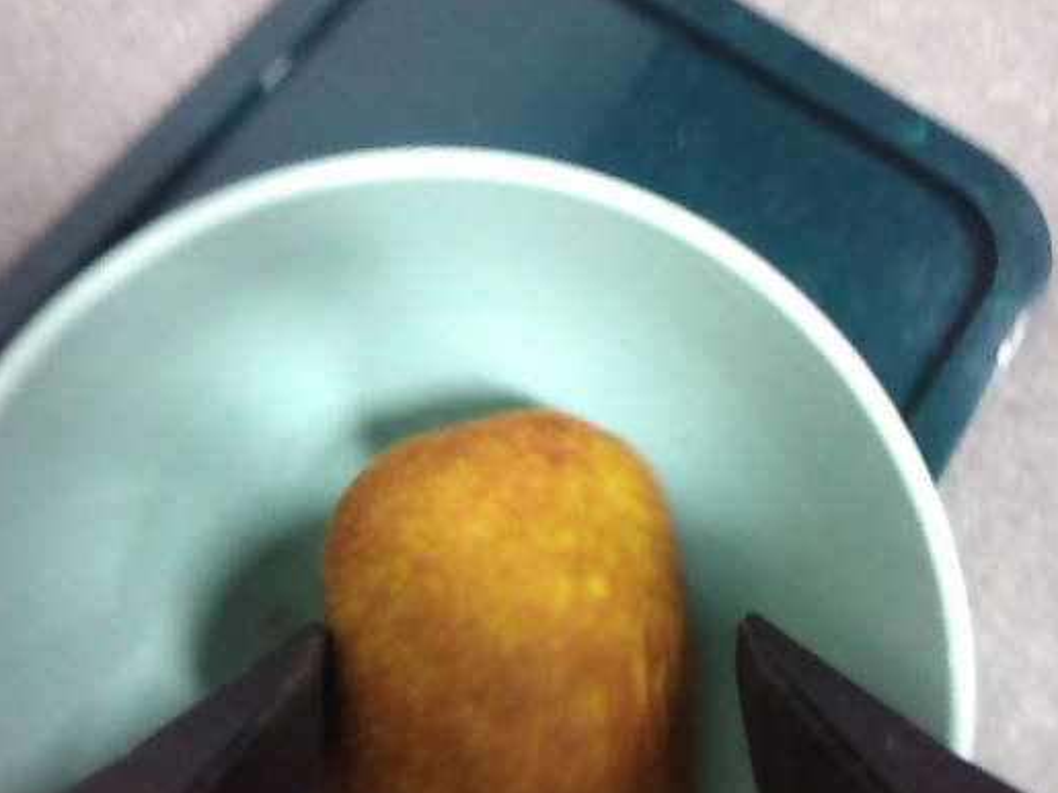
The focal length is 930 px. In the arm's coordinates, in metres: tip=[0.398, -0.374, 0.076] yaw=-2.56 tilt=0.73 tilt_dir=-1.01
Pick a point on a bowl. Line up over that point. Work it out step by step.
Bowl: at (136, 481)
Where the gripper would land: (545, 646)
Gap right in the picture: about -0.060 m
Gap up in the picture: about 0.027 m
Picture right, in the arm's axes = (cos(yaw), sin(yaw)) = (cos(-2.56), sin(-2.56)) = (-0.836, -0.549)
Picture up, in the arm's axes = (-sin(yaw), cos(yaw)) = (0.549, -0.836)
Move = gap right * picture right + gap up * picture up = -0.060 * (-0.836, -0.549) + 0.027 * (0.549, -0.836) = (0.065, 0.010) m
Target = tip + move = (0.398, -0.374) + (0.065, 0.010) = (0.463, -0.364) m
Length of the move = sqrt(0.065^2 + 0.010^2) = 0.066 m
Already lined up (within 0.02 m)? 0.066 >= 0.02, so no
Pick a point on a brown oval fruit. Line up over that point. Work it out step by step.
Brown oval fruit: at (510, 761)
Where the gripper would land: (545, 646)
Gap right in the picture: about -0.004 m
Gap up in the picture: about -0.014 m
Picture right, in the arm's axes = (cos(yaw), sin(yaw)) = (cos(-2.56), sin(-2.56)) = (-0.836, -0.549)
Picture up, in the arm's axes = (-sin(yaw), cos(yaw)) = (0.549, -0.836)
Move = gap right * picture right + gap up * picture up = -0.004 * (-0.836, -0.549) + (-0.014) * (0.549, -0.836) = (-0.004, 0.014) m
Target = tip + move = (0.398, -0.374) + (-0.004, 0.014) = (0.394, -0.360) m
Length of the move = sqrt((-0.004)^2 + 0.014^2) = 0.015 m
Already lined up (within 0.02 m)? 0.015 < 0.02, so yes
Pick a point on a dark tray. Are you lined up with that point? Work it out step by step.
Dark tray: at (559, 42)
Where the gripper would land: (545, 646)
Gap right in the picture: about 0.006 m
Gap up in the picture: about 0.133 m
Picture right, in the arm's axes = (cos(yaw), sin(yaw)) = (cos(-2.56), sin(-2.56)) = (-0.836, -0.549)
Picture up, in the arm's axes = (-sin(yaw), cos(yaw)) = (0.549, -0.836)
Move = gap right * picture right + gap up * picture up = 0.006 * (-0.836, -0.549) + 0.133 * (0.549, -0.836) = (0.068, -0.114) m
Target = tip + move = (0.398, -0.374) + (0.068, -0.114) = (0.466, -0.488) m
Length of the move = sqrt(0.068^2 + (-0.114)^2) = 0.133 m
Lined up (within 0.02 m)? 0.133 >= 0.02, so no
